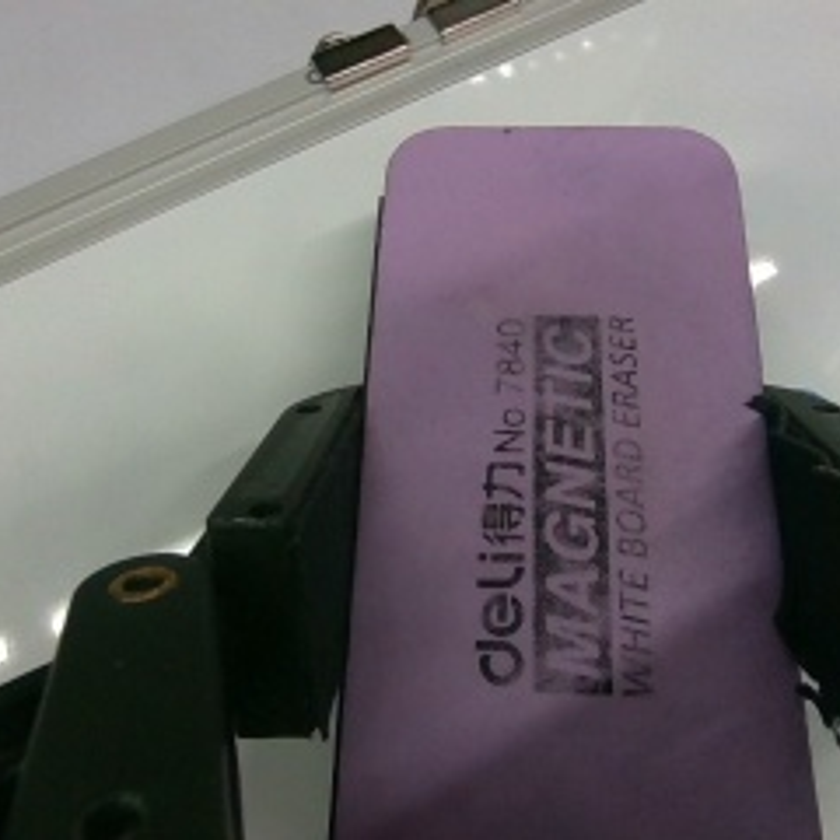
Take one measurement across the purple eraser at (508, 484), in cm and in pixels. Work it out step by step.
Actual size: about 4.5 cm
Endpoints: (365, 484), (768, 484)
Size in the image = 768 - 365 = 403 px
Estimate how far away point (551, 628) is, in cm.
7.9
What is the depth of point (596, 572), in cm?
8.1
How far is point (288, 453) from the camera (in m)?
0.078
